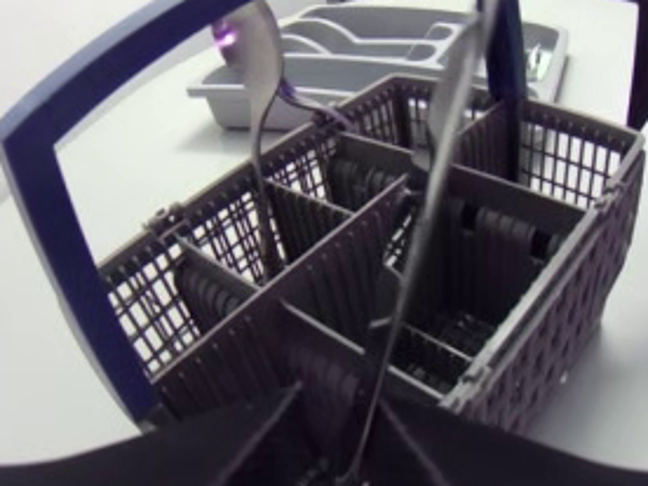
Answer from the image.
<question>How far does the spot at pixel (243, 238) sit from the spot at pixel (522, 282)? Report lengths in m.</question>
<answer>About 0.129m.</answer>
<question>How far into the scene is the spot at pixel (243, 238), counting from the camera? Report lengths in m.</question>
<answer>About 0.247m.</answer>
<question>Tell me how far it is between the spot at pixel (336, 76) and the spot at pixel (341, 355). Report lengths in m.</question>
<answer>About 0.423m.</answer>
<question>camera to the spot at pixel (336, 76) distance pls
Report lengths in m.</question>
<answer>About 0.534m.</answer>
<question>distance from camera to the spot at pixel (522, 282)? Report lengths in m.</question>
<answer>About 0.221m.</answer>
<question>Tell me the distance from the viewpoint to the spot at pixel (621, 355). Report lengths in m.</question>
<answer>About 0.254m.</answer>
